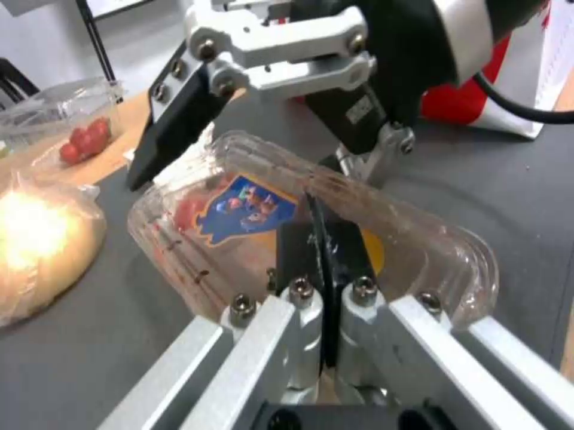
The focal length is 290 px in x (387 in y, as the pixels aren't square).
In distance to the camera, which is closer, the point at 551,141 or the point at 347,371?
the point at 347,371

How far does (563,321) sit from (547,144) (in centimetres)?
14.6

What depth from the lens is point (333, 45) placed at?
9.3 centimetres

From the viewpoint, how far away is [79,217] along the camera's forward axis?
0.223 metres

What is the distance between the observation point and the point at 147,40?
2.598m

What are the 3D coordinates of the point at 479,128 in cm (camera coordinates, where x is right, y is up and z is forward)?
(17.7, 5.9, 26.2)

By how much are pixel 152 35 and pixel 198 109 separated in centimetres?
300.9

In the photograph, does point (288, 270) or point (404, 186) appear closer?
point (288, 270)

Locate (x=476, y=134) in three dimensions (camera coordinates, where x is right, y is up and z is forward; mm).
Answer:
(172, 54, 258)

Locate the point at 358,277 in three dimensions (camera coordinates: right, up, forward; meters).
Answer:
(0.025, -0.016, 0.100)

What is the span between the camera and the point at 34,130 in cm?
36.9

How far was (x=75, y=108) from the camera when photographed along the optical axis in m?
0.379

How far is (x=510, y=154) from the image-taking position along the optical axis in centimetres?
23.0

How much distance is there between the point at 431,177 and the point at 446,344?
0.184 m

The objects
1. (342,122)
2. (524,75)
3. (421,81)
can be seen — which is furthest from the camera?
(524,75)

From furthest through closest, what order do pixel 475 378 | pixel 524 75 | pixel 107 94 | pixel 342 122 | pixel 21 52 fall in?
pixel 21 52
pixel 107 94
pixel 524 75
pixel 342 122
pixel 475 378

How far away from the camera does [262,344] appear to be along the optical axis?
0.072 m

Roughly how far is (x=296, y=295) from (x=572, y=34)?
321 mm

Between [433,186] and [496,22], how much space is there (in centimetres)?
12.7

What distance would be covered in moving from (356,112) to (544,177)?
0.552 ft

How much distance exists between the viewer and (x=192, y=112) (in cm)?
10.5

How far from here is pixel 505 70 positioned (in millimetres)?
219

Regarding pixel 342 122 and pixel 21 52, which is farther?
pixel 21 52
